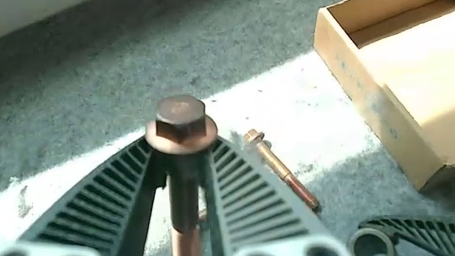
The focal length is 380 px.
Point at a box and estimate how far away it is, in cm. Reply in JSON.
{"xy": [385, 40], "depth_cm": 36.3}
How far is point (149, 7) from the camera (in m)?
0.45
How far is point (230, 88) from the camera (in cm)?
36.2
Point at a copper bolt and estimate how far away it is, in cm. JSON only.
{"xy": [253, 138], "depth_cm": 32.6}
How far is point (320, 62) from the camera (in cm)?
36.2
